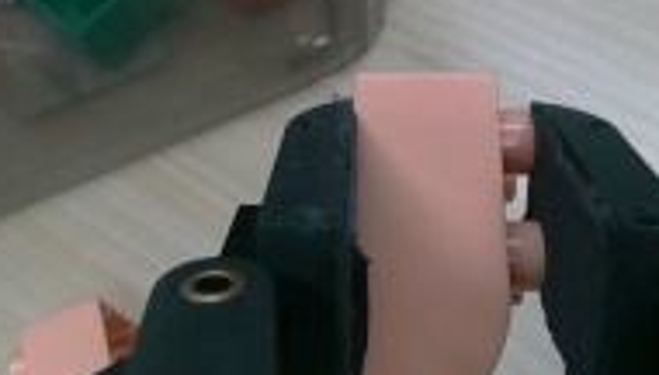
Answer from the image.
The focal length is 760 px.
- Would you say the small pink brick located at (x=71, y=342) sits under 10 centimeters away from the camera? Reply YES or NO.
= NO
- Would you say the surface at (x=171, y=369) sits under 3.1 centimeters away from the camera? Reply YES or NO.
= NO
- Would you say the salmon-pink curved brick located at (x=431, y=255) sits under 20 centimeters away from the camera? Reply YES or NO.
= YES
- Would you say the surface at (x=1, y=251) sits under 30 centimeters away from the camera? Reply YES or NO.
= YES
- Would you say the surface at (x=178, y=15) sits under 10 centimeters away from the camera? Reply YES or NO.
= NO
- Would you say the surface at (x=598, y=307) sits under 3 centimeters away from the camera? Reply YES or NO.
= NO
